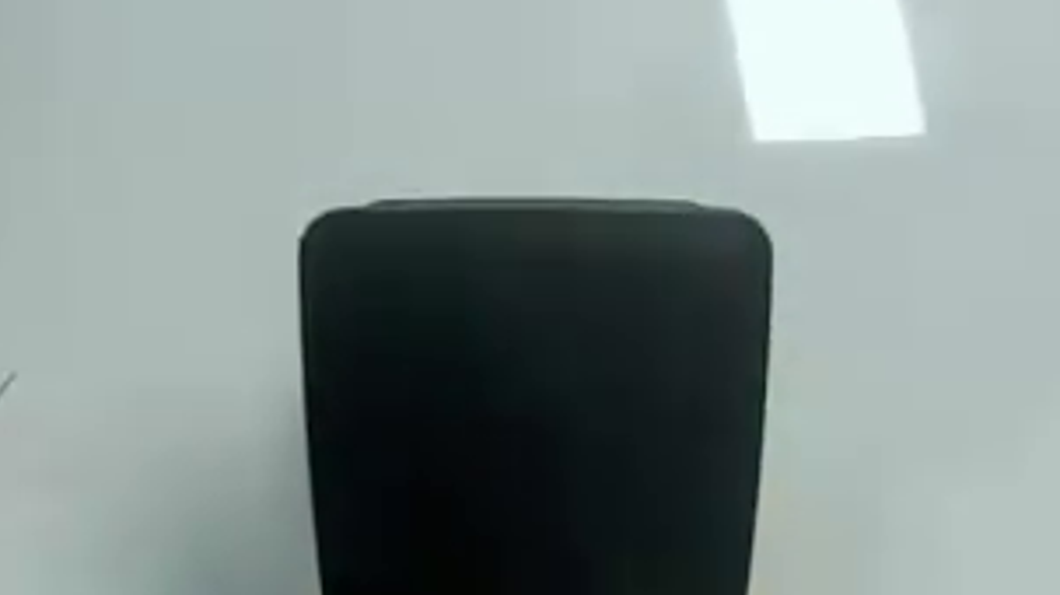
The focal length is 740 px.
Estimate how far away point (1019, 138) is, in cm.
12.9
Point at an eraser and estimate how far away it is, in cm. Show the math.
Position in the image: (540, 523)
Opposite edges: (323, 582), (746, 582)
Span in pixels = 746 − 323 = 423 px
Real span ≈ 4.9 cm
Distance from the camera = focal length × real span / span in pixels = 740 × 4.9 / 423 = 8.6 cm
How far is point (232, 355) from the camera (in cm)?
14.8
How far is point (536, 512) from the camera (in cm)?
7.8
